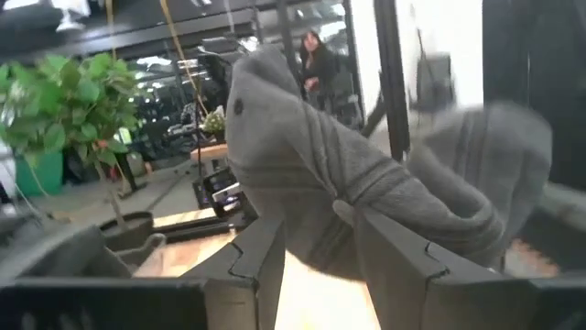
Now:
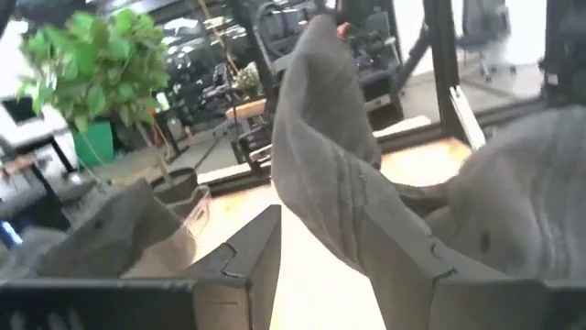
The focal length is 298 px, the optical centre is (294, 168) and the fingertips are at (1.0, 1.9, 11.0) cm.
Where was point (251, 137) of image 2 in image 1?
[214, 179]
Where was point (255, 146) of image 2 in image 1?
[218, 188]
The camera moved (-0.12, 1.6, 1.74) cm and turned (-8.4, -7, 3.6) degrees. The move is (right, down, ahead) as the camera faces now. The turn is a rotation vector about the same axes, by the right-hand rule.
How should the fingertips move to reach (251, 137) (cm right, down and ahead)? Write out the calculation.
Match in image 1: (214, 179)
Lens distortion: small
With the camera's turn undone = (214, 179) rotated by (8.4, 7, -3.6) degrees = (251, 139)
Shift in y = 139 - 137 = 2 px, too small to triangulate
Estimated depth ≈ 35.6 cm
Right of the camera = (x - centre x) × depth / focal length = (251 - 294) × 35.6 / 298 = -5.1 cm
Down from the camera = (y - centre y) × depth / focal length = (137 - 168) × 35.6 / 298 = -3.7 cm
Offset = (right, down, depth) - fingertips = (-5.1, -3.7, 35.6) - (1.0, 1.9, 11.0) = (-6.1, -5.6, 24.6) cm
If I closed now, would that point be between the fingertips? no
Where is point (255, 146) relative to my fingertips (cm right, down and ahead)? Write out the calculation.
Match in image 1: (218, 188)
Lens distortion: small
With the camera's turn undone = (218, 188) rotated by (8.4, 7, -3.6) degrees = (256, 148)
Shift in y = 148 - 146 = 2 px, too small to triangulate
Estimated depth ≈ 35.8 cm
Right of the camera = (x - centre x) × depth / focal length = (255 - 294) × 35.8 / 298 = -4.7 cm
Down from the camera = (y - centre y) × depth / focal length = (146 - 168) × 35.8 / 298 = -2.6 cm
Offset = (right, down, depth) - fingertips = (-4.7, -2.6, 35.8) - (1.0, 1.9, 11.0) = (-5.7, -4.5, 24.8) cm
If I closed now, would that point be between the fingertips? no
